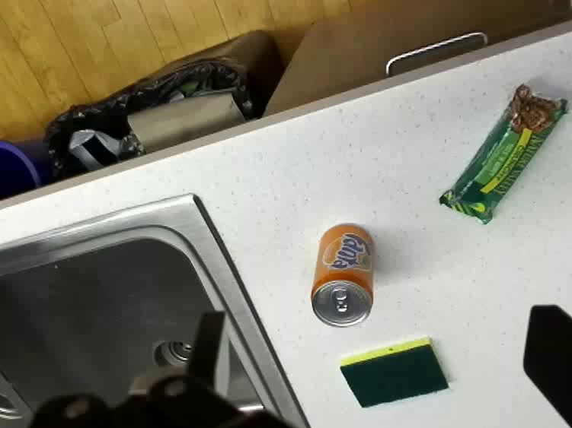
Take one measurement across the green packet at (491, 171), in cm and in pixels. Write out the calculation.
Real size ≈ 12.0 cm
Opposite edges: (462, 213), (542, 98)
Apparent size = √((542 - 462)² + (213 - 98)²) = 140 px
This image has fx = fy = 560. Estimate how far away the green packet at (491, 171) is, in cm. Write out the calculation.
Distance from the camera = focal length · real size / apparent size = 560 · 12.0 / 140 = 48.0 cm
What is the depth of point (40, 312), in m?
0.863
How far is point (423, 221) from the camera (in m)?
0.559
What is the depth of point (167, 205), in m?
0.591
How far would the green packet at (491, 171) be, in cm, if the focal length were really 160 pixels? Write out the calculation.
Distance from the camera = focal length · real size / apparent size = 160 · 12.0 / 140 = 13.7 cm
